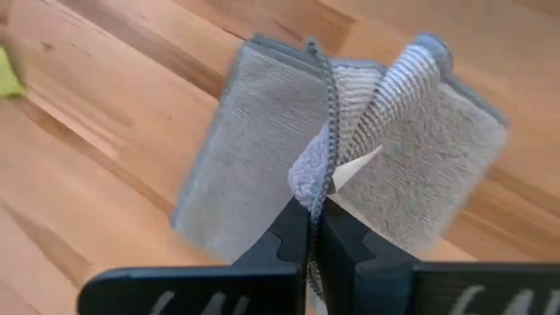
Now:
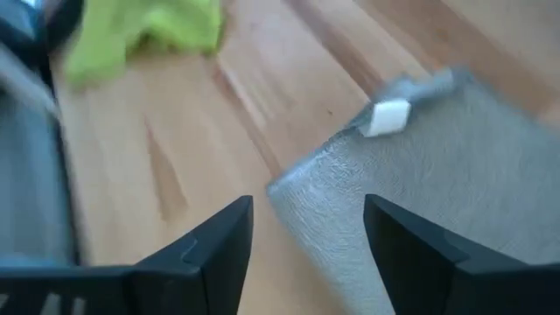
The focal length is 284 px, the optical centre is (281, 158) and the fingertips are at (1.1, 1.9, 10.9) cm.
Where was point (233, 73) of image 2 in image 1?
[56, 110]
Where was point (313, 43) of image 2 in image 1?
[124, 48]
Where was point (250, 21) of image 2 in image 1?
[39, 41]
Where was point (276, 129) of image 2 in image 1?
[132, 154]
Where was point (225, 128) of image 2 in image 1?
[82, 172]
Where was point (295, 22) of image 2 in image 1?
[89, 28]
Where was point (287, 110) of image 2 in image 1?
[130, 130]
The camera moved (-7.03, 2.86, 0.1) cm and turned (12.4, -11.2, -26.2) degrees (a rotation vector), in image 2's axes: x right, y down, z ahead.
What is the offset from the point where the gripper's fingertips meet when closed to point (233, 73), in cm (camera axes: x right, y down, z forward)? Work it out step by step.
Same point in image 1: (56, 110)
Lens distortion: small
Corrected for the turn = (56, 110) rotated by (-12.4, 11.2, 26.2) degrees = (164, 103)
Shift in x = 164 - 233 = -69 px
Pixels from centre = 164 - 281 = -117 px
Depth = (focal length · move right - pixels from centre · move ahead) / shift = (284 · (-7.03) - (-117) · 0.1) / (-69) = (-1996.52 - (-11.7)) / (-69) = -1984.82 / (-69) = 28.8 cm
Right of the camera = (x - centre x) · depth / focal length = (233 - 281) · 28.8 / 284 = -4.9 cm
Down from the camera = (y - centre y) · depth / focal length = (73 - 158) · 28.8 / 284 = -8.6 cm
From the fingertips = (right, down, depth) - fingertips = (-4.9, -8.6, 28.8) - (1.1, 1.9, 10.9) = (-6.0, -10.5, 17.9) cm
Between the fingers? no
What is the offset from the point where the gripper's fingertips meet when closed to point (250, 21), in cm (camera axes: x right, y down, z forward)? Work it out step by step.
Same point in image 1: (39, 41)
Lens distortion: small
Corrected for the turn = (39, 41) rotated by (-12.4, 11.2, 26.2) degrees = (183, 50)
Shift in x = 183 - 250 = -67 px
Pixels from centre = 183 - 281 = -98 px
Depth = (focal length · move right - pixels from centre · move ahead) / shift = (284 · (-7.03) - (-98) · 0.1) / (-67) = (-1996.52 - (-9.8)) / (-67) = -1986.72 / (-67) = 29.7 cm
Right of the camera = (x - centre x) · depth / focal length = (250 - 281) · 29.7 / 284 = -3.2 cm
Down from the camera = (y - centre y) · depth / focal length = (21 - 158) · 29.7 / 284 = -14.3 cm
From the fingertips = (right, down, depth) - fingertips = (-3.2, -14.3, 29.7) - (1.1, 1.9, 10.9) = (-4.3, -16.2, 18.8) cm
Between the fingers? no
